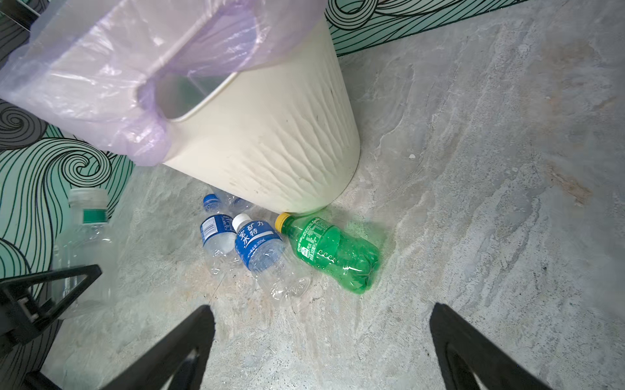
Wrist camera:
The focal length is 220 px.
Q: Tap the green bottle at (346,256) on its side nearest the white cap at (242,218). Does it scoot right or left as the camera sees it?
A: Right.
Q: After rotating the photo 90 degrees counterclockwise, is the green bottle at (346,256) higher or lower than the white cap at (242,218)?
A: Higher.
